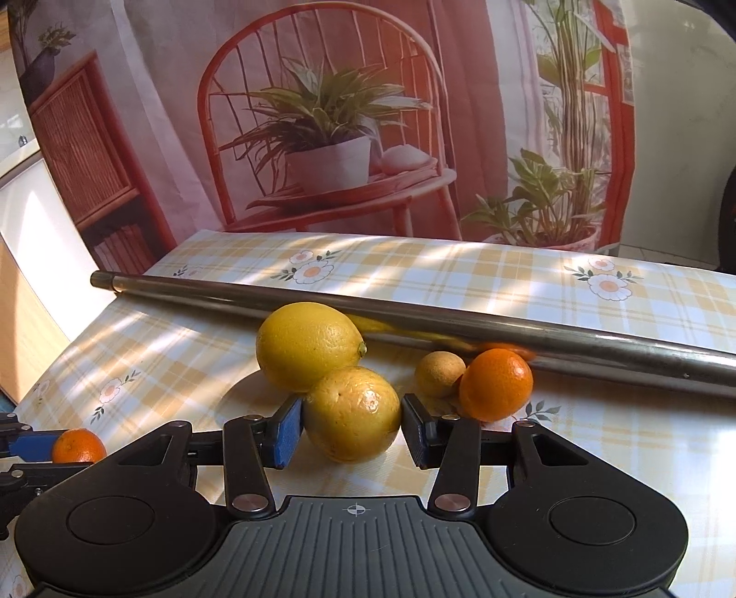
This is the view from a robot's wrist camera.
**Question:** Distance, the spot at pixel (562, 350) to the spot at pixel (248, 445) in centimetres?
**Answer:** approximately 15.9 centimetres

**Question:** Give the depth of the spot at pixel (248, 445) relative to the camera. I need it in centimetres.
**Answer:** approximately 7.8 centimetres

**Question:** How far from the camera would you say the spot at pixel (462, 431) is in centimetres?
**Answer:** approximately 8.7 centimetres

